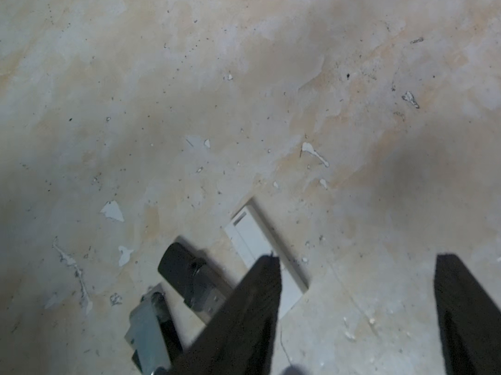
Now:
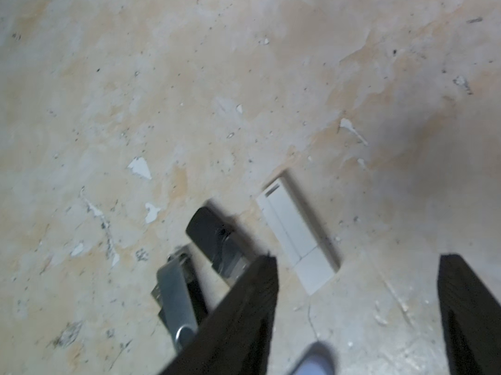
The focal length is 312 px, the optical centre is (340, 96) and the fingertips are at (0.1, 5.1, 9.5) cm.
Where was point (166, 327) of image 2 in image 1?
[140, 371]
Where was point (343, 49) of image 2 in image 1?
[301, 77]
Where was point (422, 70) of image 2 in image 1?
[374, 90]
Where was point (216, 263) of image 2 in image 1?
[188, 298]
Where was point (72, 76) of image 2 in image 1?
[45, 127]
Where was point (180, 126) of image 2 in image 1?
[151, 166]
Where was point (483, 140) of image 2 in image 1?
[432, 150]
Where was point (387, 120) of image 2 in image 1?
[345, 139]
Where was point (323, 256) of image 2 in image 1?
[291, 278]
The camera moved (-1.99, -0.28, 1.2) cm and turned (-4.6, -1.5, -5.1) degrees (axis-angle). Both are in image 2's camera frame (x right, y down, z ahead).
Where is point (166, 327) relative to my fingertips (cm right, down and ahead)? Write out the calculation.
In image 1: (140, 371)
Lens distortion: small
With the camera's turn undone = (140, 371) rotated by (4.6, 1.5, 5.1) degrees = (142, 309)
Shift in x = 142 - 166 = -24 px
Pixels from centre = 142 - 340 = -198 px
Depth = (focal length * move right - pixels from centre * move ahead) / shift = (312 * (-1.99) - (-198) * 1.2) / (-24) = (-620.88 - (-237.6)) / (-24) = -383.28 / (-24) = 16.0 cm
Right of the camera: about -9.0 cm
Down from the camera: about 11.1 cm
From the fingertips = (right, down, depth) - fingertips = (-9.0, 11.1, 16.0) - (0.1, 5.1, 9.5) = (-9.1, 6.0, 6.5) cm
Between the fingers? no
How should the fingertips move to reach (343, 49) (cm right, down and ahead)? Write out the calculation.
In image 1: (301, 77)
Lens distortion: small
With the camera's turn undone = (301, 77) rotated by (4.6, 1.5, 5.1) degrees = (312, 49)
Shift in x = 312 - 343 = -31 px
Pixels from centre = 312 - 340 = -28 px
Depth = (focal length * move right - pixels from centre * move ahead) / shift = (312 * (-1.99) - (-28) * 1.2) / (-31) = (-620.88 - (-33.6)) / (-31) = -587.28 / (-31) = 18.9 cm
Right of the camera = (x - centre x) * depth / focal length = (343 - 340) * 18.9 / 312 = 0.2 cm
Down from the camera = (y - centre y) * depth / focal length = (49 - 96) * 18.9 / 312 = -2.8 cm
From the fingertips = (right, down, depth) - fingertips = (0.2, -2.8, 18.9) - (0.1, 5.1, 9.5) = (0.1, -7.9, 9.4) cm
Between the fingers? no
